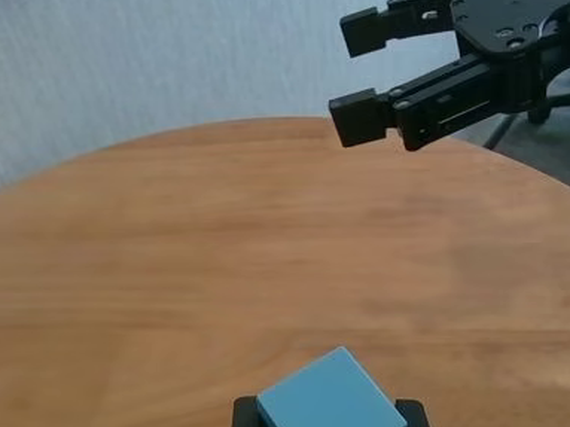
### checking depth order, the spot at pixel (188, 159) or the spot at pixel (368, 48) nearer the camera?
The spot at pixel (368, 48) is nearer the lens.

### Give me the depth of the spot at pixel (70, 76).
The camera is 53.2 centimetres from the spot at pixel (70, 76).

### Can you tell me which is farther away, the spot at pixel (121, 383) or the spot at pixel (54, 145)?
The spot at pixel (54, 145), it's more distant.

